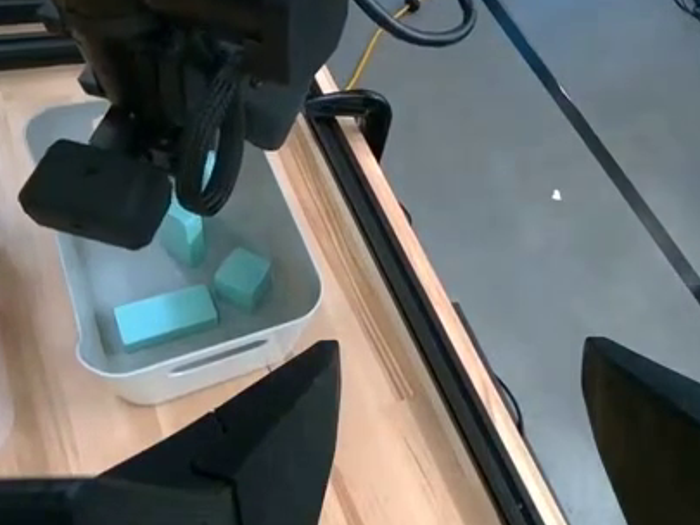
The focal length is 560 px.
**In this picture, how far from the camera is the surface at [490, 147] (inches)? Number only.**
71.3

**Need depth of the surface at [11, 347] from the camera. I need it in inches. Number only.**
15.1

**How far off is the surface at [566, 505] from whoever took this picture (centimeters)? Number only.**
123.8

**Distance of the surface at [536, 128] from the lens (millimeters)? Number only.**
1900

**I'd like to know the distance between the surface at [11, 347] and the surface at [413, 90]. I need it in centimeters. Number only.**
168.3

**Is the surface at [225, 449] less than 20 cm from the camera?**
yep

